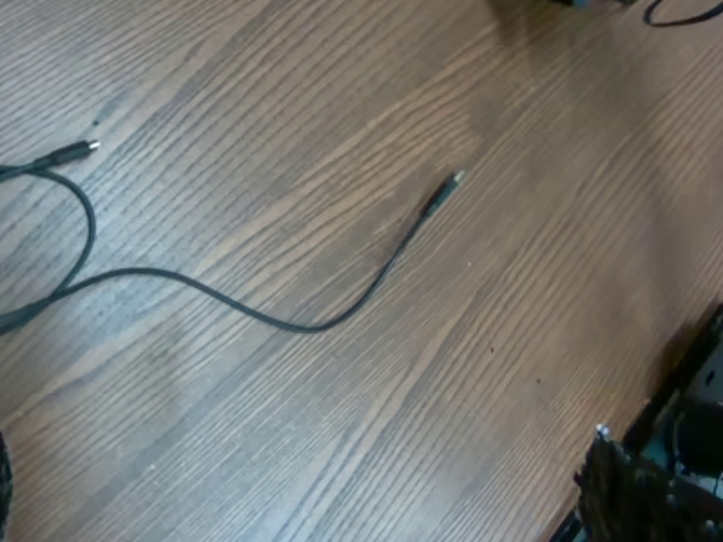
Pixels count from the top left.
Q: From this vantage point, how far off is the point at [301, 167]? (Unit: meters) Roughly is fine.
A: 0.43 meters from the camera.
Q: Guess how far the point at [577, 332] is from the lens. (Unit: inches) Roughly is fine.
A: It's roughly 21 inches from the lens.
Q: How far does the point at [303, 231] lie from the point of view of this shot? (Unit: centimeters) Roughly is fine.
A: Roughly 43 centimeters.
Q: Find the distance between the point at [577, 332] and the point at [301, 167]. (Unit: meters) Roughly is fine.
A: I get 0.29 meters.
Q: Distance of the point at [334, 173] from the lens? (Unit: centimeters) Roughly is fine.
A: It's 44 centimeters away.
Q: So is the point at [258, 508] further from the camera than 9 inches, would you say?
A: Yes.
